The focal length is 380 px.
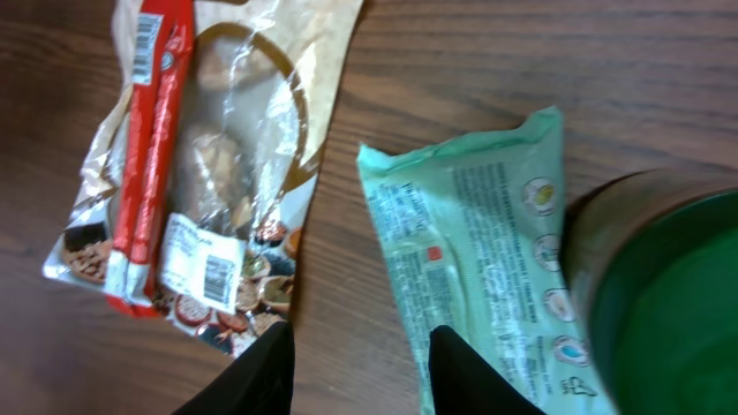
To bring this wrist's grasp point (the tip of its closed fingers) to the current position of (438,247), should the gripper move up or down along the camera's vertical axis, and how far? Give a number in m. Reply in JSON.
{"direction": "up", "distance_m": 0.019}

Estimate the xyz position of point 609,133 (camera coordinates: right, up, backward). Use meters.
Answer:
(0.091, 0.027, -0.138)

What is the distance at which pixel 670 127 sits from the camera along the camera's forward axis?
131 millimetres

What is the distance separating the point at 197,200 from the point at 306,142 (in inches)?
2.34

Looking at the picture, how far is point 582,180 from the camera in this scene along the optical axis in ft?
0.471

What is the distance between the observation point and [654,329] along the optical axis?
7.1cm

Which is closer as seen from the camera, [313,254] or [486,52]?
[486,52]

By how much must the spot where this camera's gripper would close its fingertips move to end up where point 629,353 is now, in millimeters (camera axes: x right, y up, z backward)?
(53, 5, 20)

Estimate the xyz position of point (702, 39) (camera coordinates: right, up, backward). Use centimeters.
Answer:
(11.4, 5.6, -12.5)

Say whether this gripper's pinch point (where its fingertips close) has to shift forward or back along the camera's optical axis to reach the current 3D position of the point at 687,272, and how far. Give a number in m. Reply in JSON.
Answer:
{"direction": "back", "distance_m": 0.026}

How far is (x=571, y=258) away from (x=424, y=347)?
0.220 feet

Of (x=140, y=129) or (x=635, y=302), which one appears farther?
(x=140, y=129)

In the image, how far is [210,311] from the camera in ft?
0.632

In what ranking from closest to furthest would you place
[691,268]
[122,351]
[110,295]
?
[691,268], [110,295], [122,351]

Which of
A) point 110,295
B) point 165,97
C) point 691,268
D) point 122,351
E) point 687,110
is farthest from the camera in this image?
point 122,351

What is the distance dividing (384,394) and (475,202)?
11.5cm

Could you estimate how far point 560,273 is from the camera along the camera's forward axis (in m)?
0.128

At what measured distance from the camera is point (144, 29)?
0.564 ft

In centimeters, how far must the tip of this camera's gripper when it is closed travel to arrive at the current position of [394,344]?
9.5

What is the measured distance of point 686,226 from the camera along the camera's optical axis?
0.246 feet

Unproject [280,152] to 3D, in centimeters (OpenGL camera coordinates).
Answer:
(-4.0, 2.5, -17.8)

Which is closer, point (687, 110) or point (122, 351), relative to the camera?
point (687, 110)

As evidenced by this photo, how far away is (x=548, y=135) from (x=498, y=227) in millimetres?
35

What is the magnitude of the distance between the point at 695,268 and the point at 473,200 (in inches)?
2.78

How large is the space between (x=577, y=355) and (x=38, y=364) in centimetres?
39.1

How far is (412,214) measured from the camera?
14.6cm

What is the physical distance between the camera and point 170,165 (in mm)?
177
